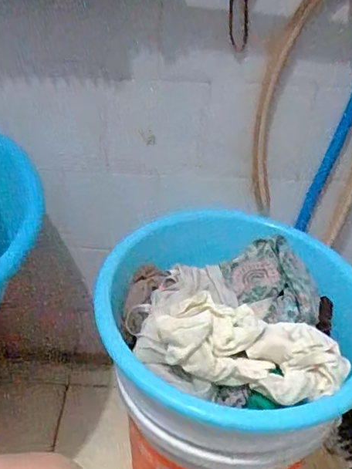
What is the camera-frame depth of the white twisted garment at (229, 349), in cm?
54.9
